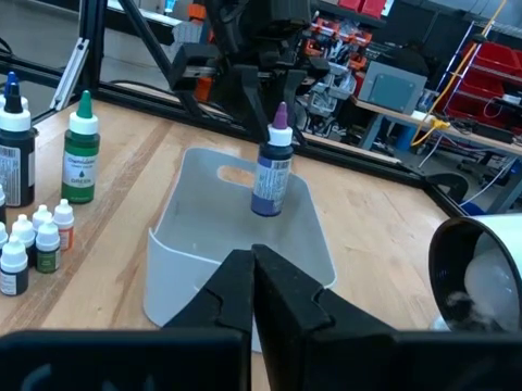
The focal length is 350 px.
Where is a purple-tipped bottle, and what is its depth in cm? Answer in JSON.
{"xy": [272, 172], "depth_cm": 35.5}
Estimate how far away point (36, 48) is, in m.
3.181
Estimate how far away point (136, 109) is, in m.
0.707
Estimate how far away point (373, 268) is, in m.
0.426
